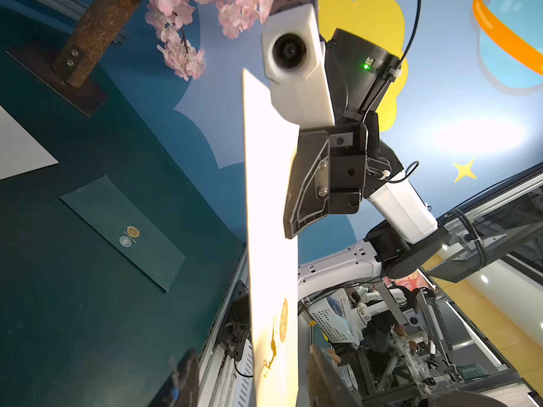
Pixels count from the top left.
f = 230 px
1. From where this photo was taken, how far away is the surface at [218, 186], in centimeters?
72.9 centimeters
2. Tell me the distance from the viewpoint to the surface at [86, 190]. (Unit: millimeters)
361 millimeters
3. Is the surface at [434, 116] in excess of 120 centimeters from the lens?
nope
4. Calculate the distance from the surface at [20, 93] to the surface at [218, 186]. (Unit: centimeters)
45.8 centimeters
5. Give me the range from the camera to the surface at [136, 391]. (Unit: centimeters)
26.6 centimeters
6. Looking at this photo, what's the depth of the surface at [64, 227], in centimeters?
30.1 centimeters
